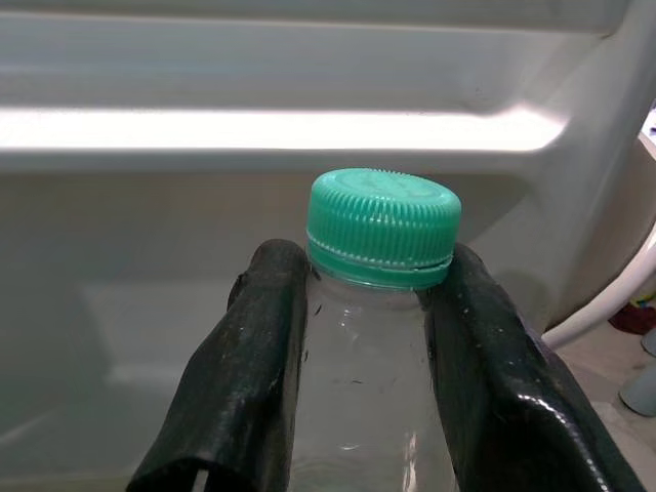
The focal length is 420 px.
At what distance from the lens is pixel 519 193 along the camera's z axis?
0.473 feet

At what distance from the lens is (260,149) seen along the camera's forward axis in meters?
0.119

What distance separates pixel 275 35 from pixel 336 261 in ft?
0.245

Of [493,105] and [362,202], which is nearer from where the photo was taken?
[362,202]

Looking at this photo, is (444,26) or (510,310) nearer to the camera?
(510,310)

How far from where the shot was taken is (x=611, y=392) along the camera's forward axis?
1046 millimetres

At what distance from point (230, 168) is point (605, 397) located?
123.3 cm

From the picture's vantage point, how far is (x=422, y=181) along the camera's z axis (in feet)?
0.326

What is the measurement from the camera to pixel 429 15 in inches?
4.59

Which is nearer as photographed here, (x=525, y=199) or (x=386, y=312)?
(x=386, y=312)

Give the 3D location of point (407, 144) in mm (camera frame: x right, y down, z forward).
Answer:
(23, -29, 121)

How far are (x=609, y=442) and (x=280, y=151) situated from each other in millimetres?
97

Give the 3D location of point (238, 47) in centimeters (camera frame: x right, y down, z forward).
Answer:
(-2.6, -5.6, 11.7)

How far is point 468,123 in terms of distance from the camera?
0.130m

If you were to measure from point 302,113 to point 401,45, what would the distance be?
35 mm

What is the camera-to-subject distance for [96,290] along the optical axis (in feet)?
0.748

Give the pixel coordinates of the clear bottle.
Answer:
(363,411)

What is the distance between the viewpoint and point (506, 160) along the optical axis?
130 millimetres
